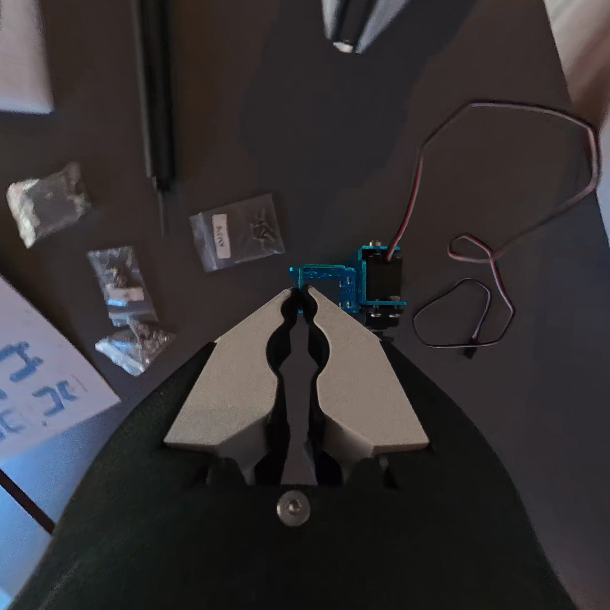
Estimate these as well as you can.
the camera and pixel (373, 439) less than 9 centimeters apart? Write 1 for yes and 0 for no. 1
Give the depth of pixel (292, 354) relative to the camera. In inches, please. 8.8 inches
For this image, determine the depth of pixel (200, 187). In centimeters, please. 19.4 centimeters
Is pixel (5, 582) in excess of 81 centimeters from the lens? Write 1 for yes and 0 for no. 0
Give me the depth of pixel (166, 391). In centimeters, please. 7.7 centimeters
